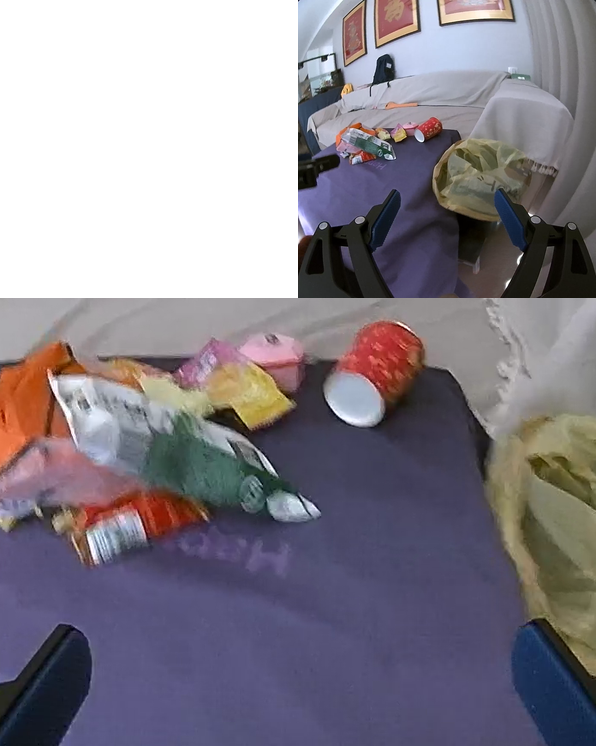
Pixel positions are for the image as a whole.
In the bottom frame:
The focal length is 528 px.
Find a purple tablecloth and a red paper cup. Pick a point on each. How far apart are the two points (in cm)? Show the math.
Purple tablecloth: pixel (219, 713), depth ≈ 22.5 cm
Red paper cup: pixel (377, 362), depth ≈ 41.6 cm
Offset across the image ≈ 22.8 cm
Depth offset = 41.6 − 22.5 = 19.1 cm
Total distance = √(offset across the image² + depth offset²) = √(22.8² + 19.1²) = 29.7 cm
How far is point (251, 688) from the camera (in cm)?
23.6
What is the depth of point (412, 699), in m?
0.23
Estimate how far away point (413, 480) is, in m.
0.37
